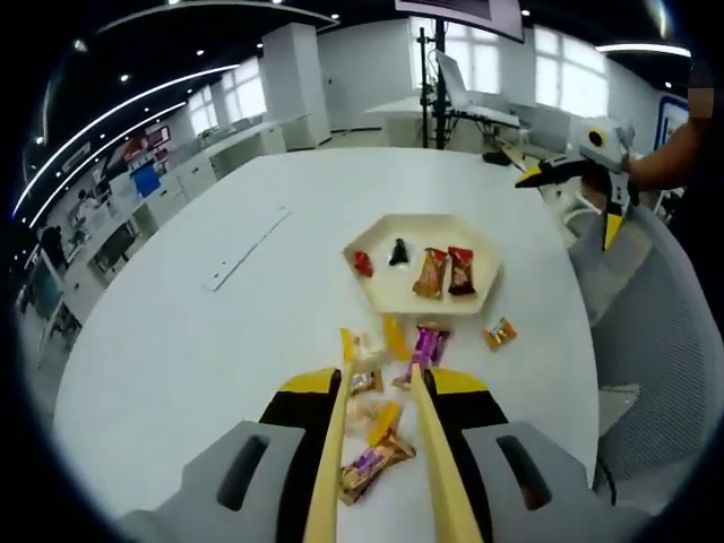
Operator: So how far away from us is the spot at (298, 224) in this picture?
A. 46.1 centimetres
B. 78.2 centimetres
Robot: A
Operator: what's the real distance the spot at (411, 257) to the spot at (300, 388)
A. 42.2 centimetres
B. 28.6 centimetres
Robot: B
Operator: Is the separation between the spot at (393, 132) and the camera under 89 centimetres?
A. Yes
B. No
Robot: B
